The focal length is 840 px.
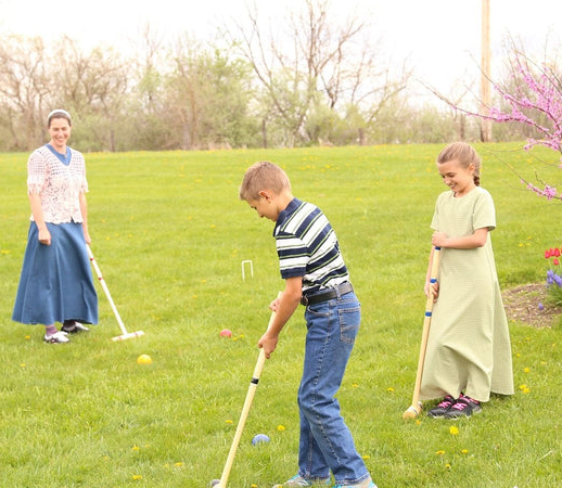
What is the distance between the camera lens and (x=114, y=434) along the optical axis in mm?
5976

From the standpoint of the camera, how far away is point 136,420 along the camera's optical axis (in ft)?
20.4

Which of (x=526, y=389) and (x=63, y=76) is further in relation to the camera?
(x=63, y=76)

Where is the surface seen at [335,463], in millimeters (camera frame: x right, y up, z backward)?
(306, -1228, -4651)

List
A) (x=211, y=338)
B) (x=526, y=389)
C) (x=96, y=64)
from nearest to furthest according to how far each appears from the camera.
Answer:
(x=526, y=389)
(x=211, y=338)
(x=96, y=64)

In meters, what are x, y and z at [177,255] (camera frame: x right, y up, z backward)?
(-1.63, -0.18, -13.34)

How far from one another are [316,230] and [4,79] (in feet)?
148

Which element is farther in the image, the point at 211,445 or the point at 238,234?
the point at 238,234

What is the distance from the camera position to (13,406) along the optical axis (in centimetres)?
670

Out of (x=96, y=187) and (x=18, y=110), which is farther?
(x=18, y=110)

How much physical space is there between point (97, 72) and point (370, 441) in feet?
139

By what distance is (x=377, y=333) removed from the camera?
8297 mm

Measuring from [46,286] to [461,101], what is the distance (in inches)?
179

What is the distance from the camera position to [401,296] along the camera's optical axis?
384 inches

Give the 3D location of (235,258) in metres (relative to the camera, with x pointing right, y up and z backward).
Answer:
(-0.68, -0.22, -12.73)

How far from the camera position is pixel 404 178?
19.2 metres

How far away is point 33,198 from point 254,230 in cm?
666

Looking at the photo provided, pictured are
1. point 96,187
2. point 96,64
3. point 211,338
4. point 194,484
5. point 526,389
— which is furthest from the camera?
point 96,64

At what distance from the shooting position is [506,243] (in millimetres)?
11679

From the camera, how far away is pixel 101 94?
45.7 m

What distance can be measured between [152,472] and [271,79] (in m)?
38.4

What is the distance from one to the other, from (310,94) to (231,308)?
3285 cm

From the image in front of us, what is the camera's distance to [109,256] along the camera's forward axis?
1345cm
